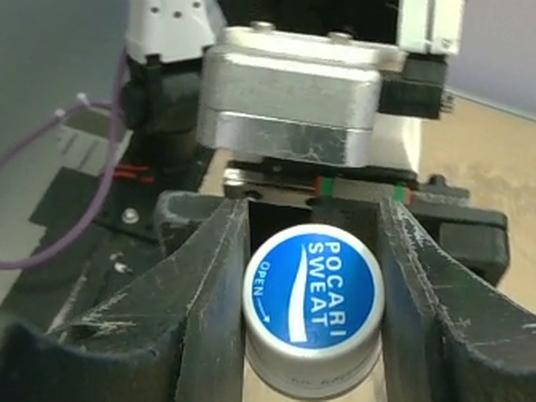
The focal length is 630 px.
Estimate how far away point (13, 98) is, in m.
0.633
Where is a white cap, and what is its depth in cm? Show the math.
Location: (315, 284)
Endpoints: (313, 224), (313, 398)
Apparent size = 398 − 224 = 174 px
Actual size ≈ 3.2 cm
Depth = focal length × actual size / apparent size = 630 × 3.2 / 174 = 11.6 cm
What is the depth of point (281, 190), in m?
0.199
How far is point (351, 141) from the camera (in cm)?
14.4
